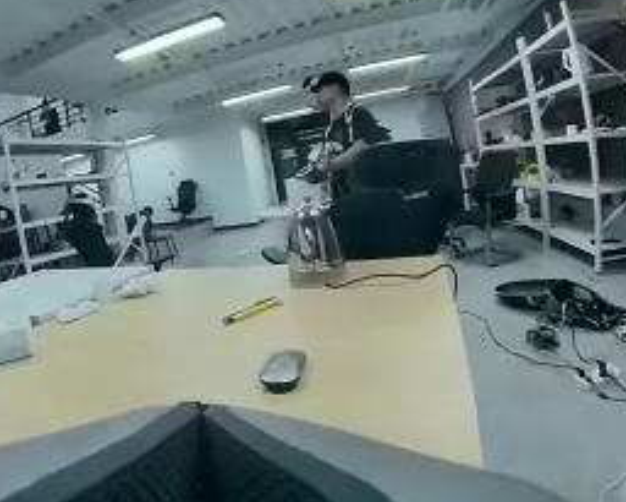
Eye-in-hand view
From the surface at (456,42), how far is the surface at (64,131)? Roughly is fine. approx. 605 centimeters
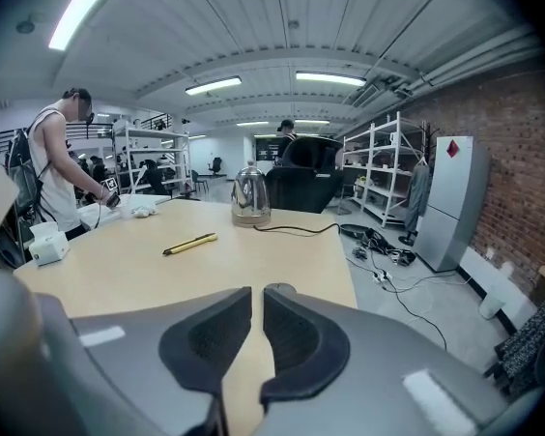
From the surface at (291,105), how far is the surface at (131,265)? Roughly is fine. approx. 507 centimeters
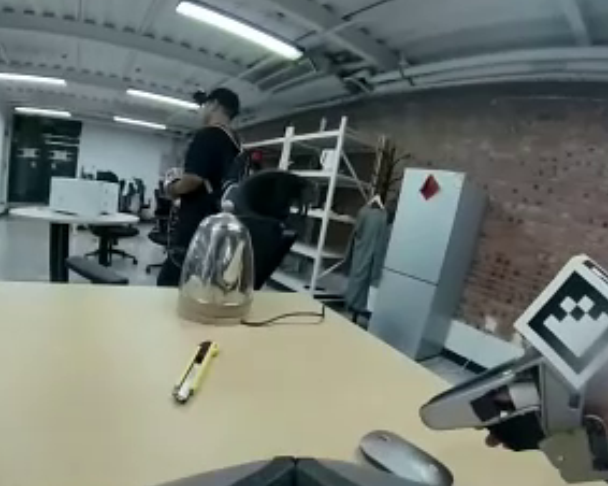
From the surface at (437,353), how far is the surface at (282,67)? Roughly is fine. approx. 364 centimeters
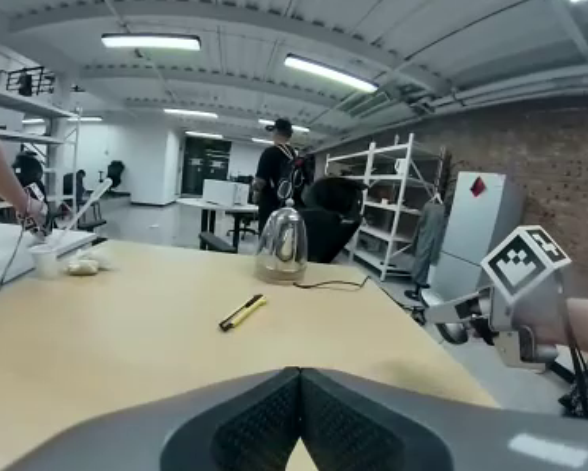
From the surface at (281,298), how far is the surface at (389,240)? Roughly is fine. approx. 287 centimeters
